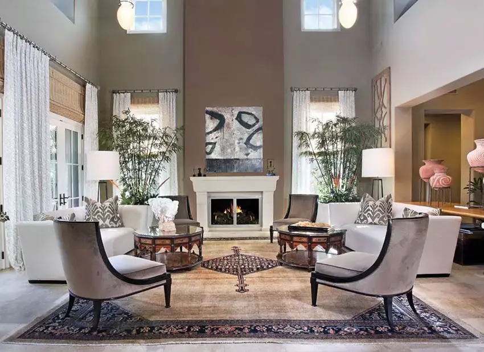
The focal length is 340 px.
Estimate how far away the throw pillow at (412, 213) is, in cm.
368.9
